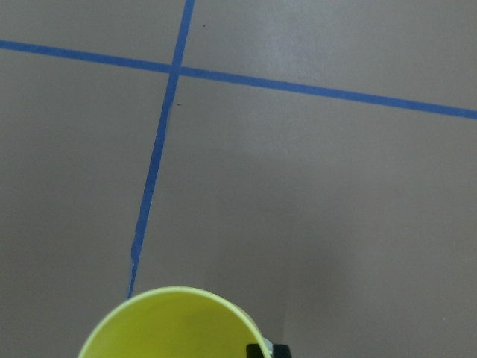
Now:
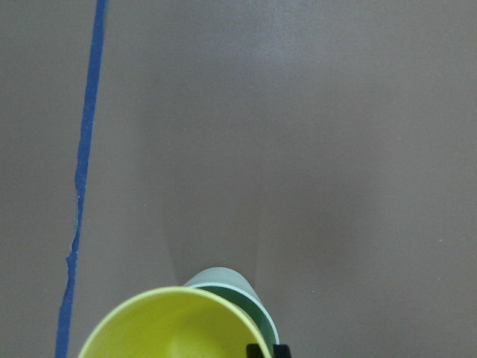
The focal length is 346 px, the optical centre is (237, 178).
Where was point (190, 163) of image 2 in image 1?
[229, 241]
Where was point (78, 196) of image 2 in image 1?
[133, 264]
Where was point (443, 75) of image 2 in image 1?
[439, 178]
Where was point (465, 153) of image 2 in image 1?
[460, 244]
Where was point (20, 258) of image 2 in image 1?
[77, 317]
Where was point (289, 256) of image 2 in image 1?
[311, 328]
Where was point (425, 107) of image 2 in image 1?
[425, 204]
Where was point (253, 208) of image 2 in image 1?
[281, 283]
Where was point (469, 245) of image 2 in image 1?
[467, 326]
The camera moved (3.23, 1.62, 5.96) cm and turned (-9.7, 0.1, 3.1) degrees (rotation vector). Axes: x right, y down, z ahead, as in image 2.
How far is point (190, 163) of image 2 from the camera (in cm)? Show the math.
In image 1: (229, 241)
Lens distortion: small
Without the rotation = (229, 241) rotated by (9.7, -0.1, -3.1) degrees = (230, 182)
Disparity in x = 230 - 190 = 40 px
Pixels from centre = 230 - 237 = -7 px
Depth = (focal length · move right - pixels from centre · move ahead) / disparity = (346 · 3.23 - (-7) · 5.96) / 40 = (1117.58 - (-41.72)) / 40 = 1159.3 / 40 = 29.0 cm
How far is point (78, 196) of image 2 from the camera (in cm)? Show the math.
In image 1: (133, 264)
Lens distortion: small
Without the rotation = (133, 264) rotated by (9.7, -0.1, -3.1) degrees = (138, 209)
Disparity in x = 138 - 78 = 60 px
Pixels from centre = 138 - 237 = -99 px
Depth = (focal length · move right - pixels from centre · move ahead) / disparity = (346 · 3.23 - (-99) · 5.96) / 60 = (1117.58 - (-590.04)) / 60 = 1707.62 / 60 = 28.5 cm
